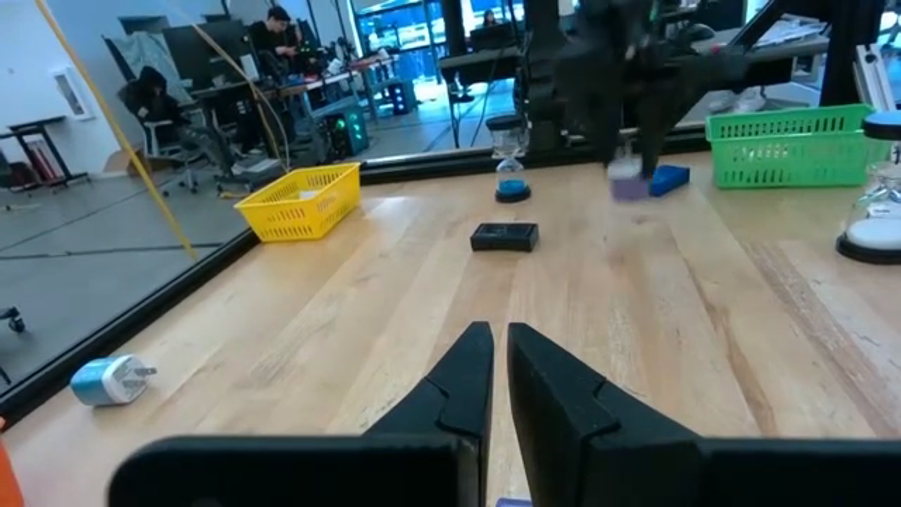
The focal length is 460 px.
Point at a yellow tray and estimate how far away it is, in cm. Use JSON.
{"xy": [299, 206], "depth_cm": 53.8}
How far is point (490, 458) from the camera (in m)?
0.233
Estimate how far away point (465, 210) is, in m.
0.566
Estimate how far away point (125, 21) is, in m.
4.004
